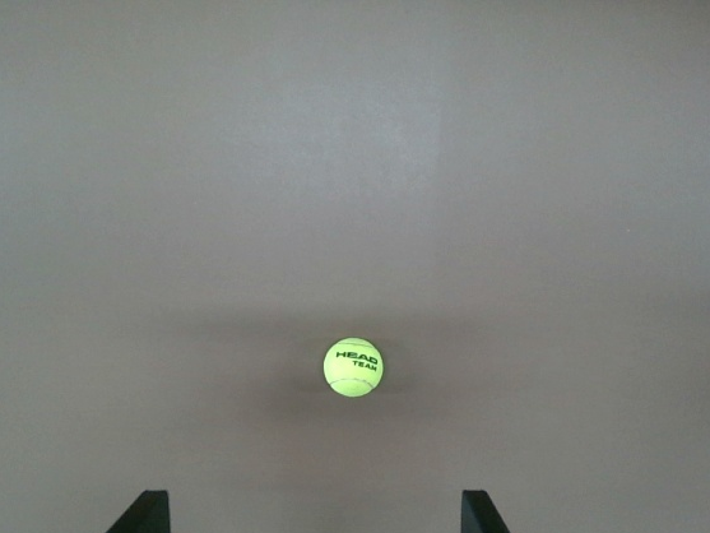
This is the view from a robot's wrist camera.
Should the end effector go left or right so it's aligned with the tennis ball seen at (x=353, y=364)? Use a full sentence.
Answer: Relative to my fingers, the tennis ball seen at (x=353, y=364) is on my right.
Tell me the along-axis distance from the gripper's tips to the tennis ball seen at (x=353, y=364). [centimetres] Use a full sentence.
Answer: Moving straight along its axis, the tool tip reaches the level of the tennis ball seen at (x=353, y=364) after 36.8 centimetres.
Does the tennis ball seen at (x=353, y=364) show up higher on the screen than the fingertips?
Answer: Yes.
